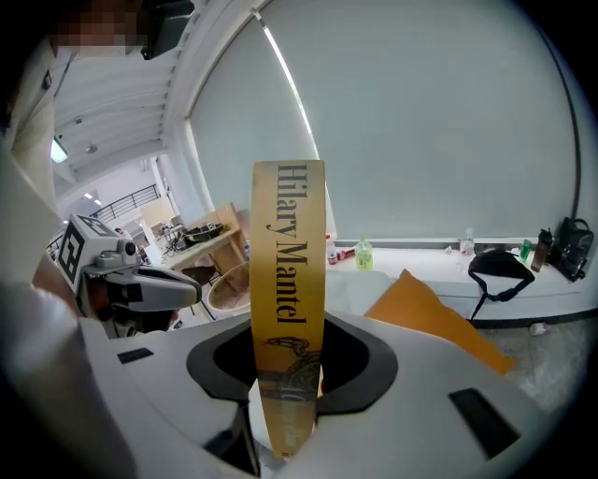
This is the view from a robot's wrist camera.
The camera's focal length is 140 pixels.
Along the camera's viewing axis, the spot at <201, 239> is 1287 mm out.
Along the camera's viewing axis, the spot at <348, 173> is 787 mm out.
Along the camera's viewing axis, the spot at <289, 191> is 77 mm out.
